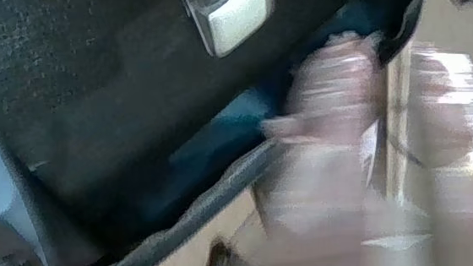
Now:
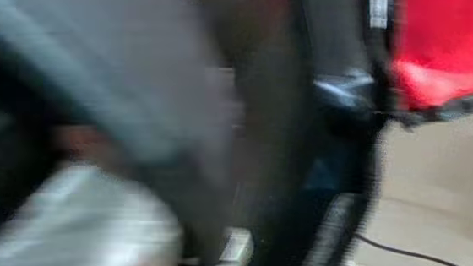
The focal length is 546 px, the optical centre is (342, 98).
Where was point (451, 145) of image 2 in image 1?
out of view
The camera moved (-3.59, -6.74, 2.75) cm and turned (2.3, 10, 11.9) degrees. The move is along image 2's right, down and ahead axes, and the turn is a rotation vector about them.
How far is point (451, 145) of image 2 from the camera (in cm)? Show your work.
Match in image 1: out of view, so can't triangulate
Depth by eye ≈ 46.0 cm
